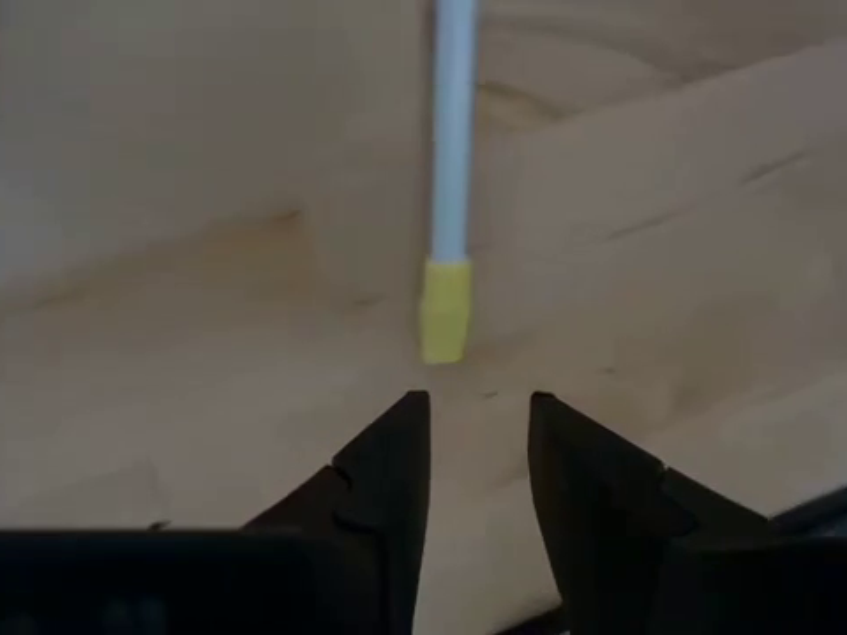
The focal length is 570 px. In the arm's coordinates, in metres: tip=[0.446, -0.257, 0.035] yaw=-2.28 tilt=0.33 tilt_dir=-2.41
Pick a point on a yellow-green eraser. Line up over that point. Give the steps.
Yellow-green eraser: pixel (447, 293)
Where the gripper would land: (426, 347)
Error right in the image ~ 0.005 m
Error up in the image ~ 0.014 m
Image right, in the arm's axes = (cos(yaw), sin(yaw)) = (cos(-2.28), sin(-2.28)) = (-0.651, -0.759)
Image up, in the arm's axes = (-sin(yaw), cos(yaw)) = (0.759, -0.651)
Move = error right * image right + error up * image up = 0.005 * (-0.651, -0.759) + 0.014 * (0.759, -0.651) = (0.007, -0.013) m
Target = tip + move = (0.446, -0.257) + (0.007, -0.013) = (0.453, -0.270) m
Distance to move = sqrt(0.007**2 + (-0.013)**2) = 0.015 m
Already lined up (within 0.02 m)? 0.015 < 0.02, so yes
